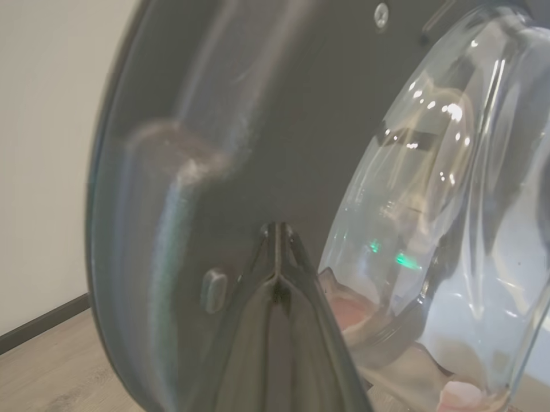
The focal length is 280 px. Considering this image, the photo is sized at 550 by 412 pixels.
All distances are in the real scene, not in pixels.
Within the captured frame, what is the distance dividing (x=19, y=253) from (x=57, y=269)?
0.328 feet

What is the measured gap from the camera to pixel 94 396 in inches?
23.27

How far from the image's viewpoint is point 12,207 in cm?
63.8

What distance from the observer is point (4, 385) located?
607mm

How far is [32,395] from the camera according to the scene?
595 mm

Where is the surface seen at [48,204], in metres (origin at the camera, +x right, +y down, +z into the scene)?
(-0.542, -0.003, 0.683)

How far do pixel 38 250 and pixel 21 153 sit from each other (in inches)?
10.11

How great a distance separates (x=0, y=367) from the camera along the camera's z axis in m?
0.648

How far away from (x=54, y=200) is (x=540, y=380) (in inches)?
41.31

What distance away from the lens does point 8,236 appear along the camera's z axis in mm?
652

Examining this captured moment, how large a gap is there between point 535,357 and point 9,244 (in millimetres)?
1076

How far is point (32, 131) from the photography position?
57.7cm

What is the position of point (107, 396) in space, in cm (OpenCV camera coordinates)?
(-34.7, 39.5, 59.1)

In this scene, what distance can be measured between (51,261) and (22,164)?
0.888 ft

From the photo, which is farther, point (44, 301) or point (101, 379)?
point (44, 301)

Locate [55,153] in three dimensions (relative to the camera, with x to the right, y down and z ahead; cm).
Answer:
(-48.1, -11.5, 62.4)

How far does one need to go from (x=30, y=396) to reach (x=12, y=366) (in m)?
0.108

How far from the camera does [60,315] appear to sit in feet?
2.528

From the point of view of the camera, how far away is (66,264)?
76.6 centimetres
